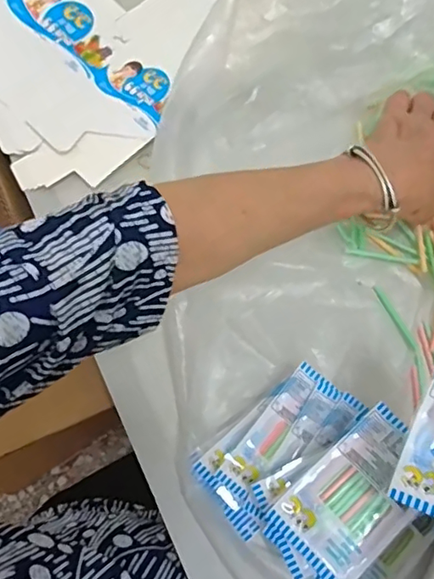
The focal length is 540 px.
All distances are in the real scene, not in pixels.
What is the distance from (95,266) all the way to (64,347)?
0.045 metres

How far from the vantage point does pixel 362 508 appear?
315 millimetres

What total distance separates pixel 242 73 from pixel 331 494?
0.326 metres

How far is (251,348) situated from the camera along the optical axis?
16.24 inches

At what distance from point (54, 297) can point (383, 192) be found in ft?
0.738

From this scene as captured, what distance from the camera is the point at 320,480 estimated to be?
0.321 meters

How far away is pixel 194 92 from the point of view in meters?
0.428

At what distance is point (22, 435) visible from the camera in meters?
0.542

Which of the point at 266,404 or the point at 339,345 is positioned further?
the point at 339,345

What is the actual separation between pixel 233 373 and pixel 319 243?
13.4 centimetres

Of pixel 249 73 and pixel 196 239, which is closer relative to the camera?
pixel 196 239

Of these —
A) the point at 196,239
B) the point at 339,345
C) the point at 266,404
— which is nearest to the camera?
the point at 196,239

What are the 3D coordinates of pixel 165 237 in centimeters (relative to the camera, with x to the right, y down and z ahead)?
(-2.7, -2.6, 30.8)

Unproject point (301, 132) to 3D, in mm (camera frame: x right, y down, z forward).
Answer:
(78, -135, 495)

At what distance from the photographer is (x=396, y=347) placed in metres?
0.410

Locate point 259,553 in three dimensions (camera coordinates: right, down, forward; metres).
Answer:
(0.031, 0.186, 0.353)

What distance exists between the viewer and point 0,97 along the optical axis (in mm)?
571

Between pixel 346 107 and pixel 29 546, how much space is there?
416mm

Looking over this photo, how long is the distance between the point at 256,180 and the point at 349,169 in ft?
0.222

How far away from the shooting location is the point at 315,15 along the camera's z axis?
42.5cm

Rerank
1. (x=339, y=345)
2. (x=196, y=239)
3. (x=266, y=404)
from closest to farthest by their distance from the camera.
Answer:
(x=196, y=239), (x=266, y=404), (x=339, y=345)

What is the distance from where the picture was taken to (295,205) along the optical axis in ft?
1.123
